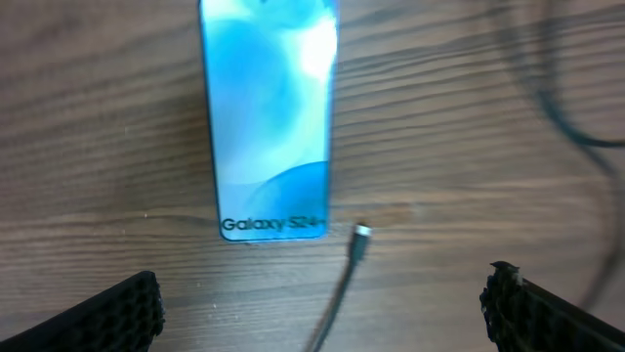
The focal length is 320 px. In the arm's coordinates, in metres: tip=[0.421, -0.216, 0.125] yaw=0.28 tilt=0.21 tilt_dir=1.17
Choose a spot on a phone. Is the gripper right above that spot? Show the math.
Phone: at (270, 38)
Going straight down, the gripper lands at: (288, 175)
Gap right in the picture ≈ -0.010 m
Gap up in the picture ≈ 0.082 m
Picture right, in the arm's axes = (cos(yaw), sin(yaw)) = (cos(0.28), sin(0.28)) = (0.961, 0.276)
Picture up, in the arm's axes = (-sin(yaw), cos(yaw)) = (-0.276, 0.961)
Move = gap right · picture right + gap up · picture up = -0.010 · (0.961, 0.276) + 0.082 · (-0.276, 0.961) = (-0.032, 0.076) m
Target = tip + move = (0.421, -0.216) + (-0.032, 0.076) = (0.389, -0.140) m
Length of the move = √((-0.032)² + 0.076²) = 0.082 m
Lined up (within 0.02 m)? 0.082 ≥ 0.02, so no
